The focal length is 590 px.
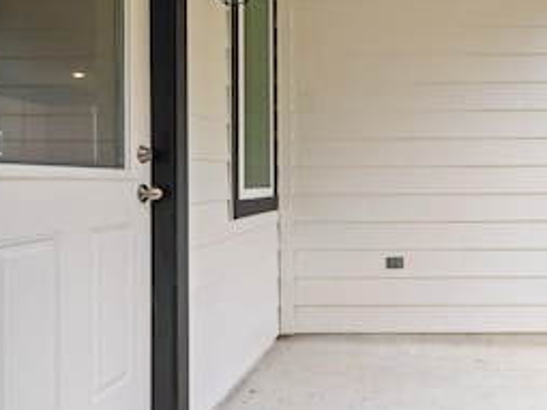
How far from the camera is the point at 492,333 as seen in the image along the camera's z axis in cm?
360

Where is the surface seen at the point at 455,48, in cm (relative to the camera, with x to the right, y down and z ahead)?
(115, -100, 358)

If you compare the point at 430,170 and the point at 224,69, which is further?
the point at 430,170

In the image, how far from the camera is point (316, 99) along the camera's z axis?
3.82 m

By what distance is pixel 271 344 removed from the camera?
3.70m

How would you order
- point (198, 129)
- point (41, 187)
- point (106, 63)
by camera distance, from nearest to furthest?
point (41, 187)
point (106, 63)
point (198, 129)

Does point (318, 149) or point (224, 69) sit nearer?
point (224, 69)

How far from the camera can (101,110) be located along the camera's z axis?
2.00 metres

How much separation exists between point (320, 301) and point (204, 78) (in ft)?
5.99

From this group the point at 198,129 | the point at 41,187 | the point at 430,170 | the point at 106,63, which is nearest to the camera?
the point at 41,187

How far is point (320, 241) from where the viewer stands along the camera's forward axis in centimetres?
387

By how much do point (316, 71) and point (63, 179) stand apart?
235 centimetres

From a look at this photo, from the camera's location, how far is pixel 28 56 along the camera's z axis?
169 cm

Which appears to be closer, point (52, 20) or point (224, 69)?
point (52, 20)

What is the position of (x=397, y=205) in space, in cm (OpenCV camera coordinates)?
(81, 0, 374)

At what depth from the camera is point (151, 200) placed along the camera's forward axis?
7.27 feet

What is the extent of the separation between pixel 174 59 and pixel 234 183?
843mm

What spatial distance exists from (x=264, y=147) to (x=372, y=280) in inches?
43.2

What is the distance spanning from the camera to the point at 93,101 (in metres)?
1.96

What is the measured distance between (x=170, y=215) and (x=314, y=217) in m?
1.74

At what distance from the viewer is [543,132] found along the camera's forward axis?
346 centimetres

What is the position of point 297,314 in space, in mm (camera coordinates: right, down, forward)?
(177, 696, 3905)

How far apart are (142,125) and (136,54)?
24cm
